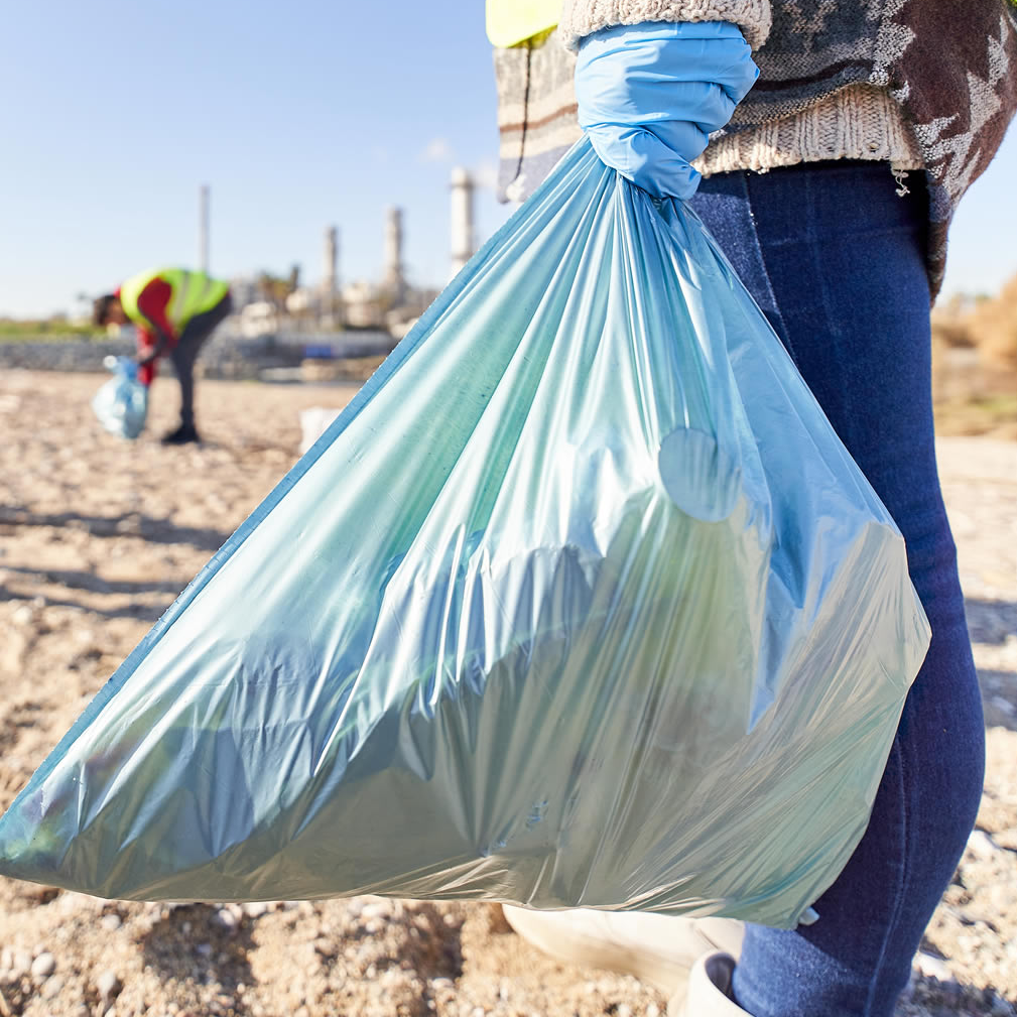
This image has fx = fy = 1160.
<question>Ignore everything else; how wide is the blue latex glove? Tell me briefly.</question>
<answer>roughly 102 mm</answer>
